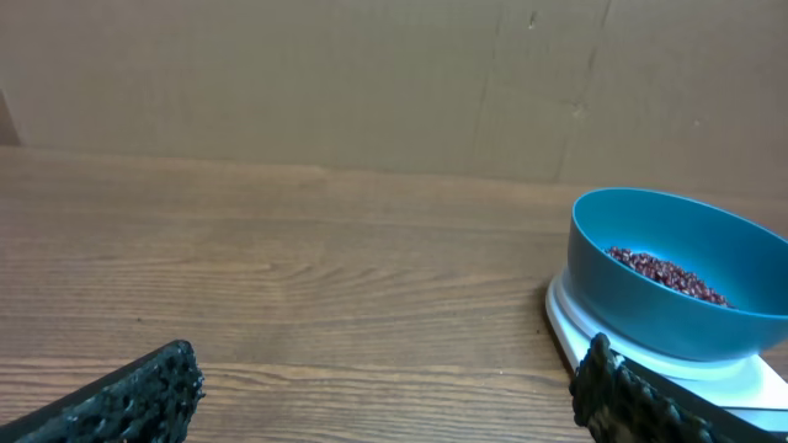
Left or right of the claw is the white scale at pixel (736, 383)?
right
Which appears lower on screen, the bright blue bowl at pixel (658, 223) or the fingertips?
the fingertips
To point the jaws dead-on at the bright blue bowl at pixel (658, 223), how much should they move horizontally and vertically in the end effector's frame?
24.6 centimetres right and 9.2 centimetres down
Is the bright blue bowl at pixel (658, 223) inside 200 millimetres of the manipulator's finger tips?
no
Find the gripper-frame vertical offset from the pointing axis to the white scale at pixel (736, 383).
15.7 centimetres down
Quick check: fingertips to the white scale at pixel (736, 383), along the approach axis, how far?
13.5 centimetres
